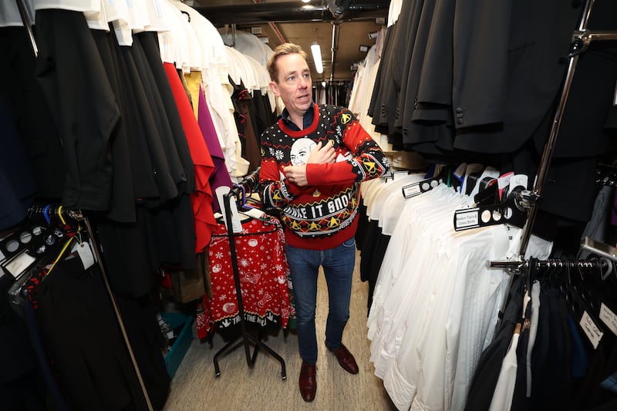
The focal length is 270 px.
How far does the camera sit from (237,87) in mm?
2256

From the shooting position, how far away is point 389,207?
1.55m

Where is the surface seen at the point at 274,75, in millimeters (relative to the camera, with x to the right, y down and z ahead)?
(-157, -610, 1242)

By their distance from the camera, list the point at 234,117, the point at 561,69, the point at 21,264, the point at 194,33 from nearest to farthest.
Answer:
1. the point at 561,69
2. the point at 21,264
3. the point at 194,33
4. the point at 234,117

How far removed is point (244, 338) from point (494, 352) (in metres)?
1.41

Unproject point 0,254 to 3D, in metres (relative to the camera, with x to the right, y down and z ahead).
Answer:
(-1.08, 0.17, 0.93)

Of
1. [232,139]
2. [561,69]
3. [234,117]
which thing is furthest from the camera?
[234,117]

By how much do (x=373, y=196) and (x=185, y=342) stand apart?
1.71 meters

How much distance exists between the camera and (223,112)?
1733 mm

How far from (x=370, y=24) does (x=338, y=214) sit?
3.12 metres

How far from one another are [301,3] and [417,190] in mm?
2033

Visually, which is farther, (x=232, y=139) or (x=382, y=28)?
(x=382, y=28)

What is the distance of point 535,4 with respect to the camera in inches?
28.2

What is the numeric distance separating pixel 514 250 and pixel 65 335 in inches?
63.2

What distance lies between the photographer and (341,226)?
4.45ft

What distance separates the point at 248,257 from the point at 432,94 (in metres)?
1.31

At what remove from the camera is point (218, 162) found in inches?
61.3

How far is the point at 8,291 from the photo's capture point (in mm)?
893

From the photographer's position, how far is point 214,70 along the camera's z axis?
1.70m

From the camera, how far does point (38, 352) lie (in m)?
0.90

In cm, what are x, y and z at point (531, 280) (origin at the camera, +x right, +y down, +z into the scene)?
(73, 24, 87)

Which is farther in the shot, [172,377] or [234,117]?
[234,117]

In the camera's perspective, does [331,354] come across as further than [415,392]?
Yes
